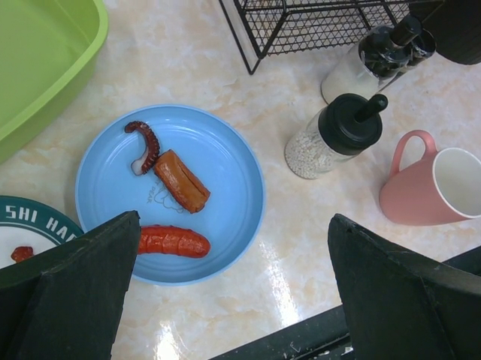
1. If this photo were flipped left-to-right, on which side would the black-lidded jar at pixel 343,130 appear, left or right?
left
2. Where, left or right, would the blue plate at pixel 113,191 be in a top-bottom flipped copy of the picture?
left
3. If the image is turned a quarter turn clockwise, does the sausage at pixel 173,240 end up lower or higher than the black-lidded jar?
higher
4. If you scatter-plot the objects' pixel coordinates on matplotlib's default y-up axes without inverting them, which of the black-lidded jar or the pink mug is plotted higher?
the pink mug
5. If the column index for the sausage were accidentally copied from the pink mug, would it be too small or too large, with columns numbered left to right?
too large
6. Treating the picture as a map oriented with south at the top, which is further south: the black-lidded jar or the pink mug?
the black-lidded jar
